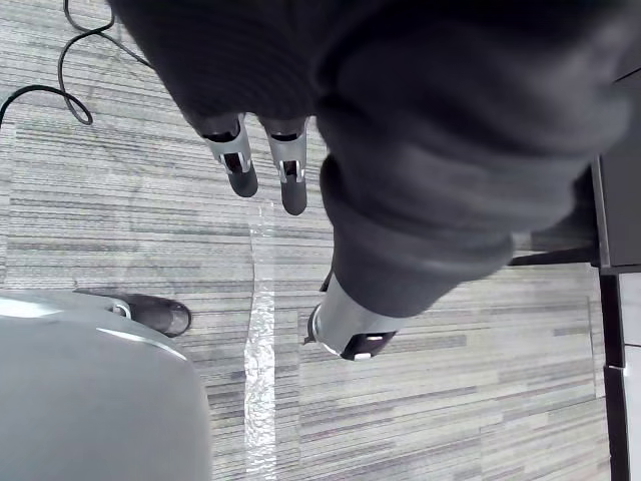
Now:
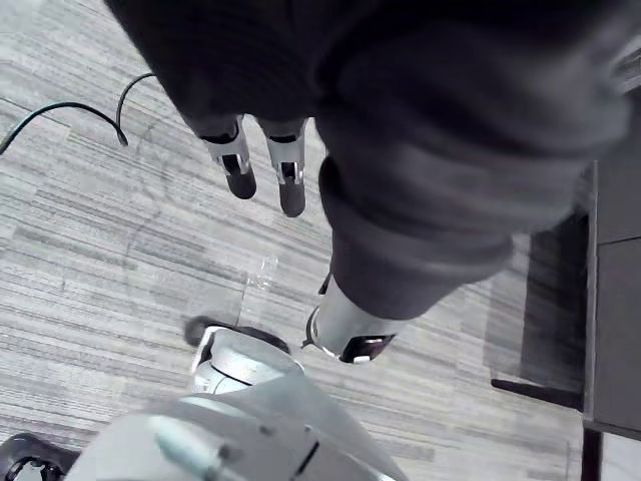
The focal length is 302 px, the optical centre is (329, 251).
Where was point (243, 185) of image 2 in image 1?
on the gripper
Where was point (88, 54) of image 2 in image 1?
[0, 37]
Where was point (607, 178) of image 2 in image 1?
hidden
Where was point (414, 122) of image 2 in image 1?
on the gripper
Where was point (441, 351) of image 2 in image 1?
hidden
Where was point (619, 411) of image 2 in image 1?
[635, 252]
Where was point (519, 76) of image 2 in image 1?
on the gripper
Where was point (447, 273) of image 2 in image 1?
on the gripper
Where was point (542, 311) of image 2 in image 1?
hidden
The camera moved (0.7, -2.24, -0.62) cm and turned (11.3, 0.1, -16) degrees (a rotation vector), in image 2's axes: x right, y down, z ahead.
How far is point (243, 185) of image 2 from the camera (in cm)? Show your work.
Match in image 1: it moves with the camera, so can't triangulate
Estimated depth ≈ 18.3 cm
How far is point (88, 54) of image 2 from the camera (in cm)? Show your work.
Match in image 1: (0, 37)
Lens distortion: too large to triangulate
Estimated depth ≈ 53.5 cm
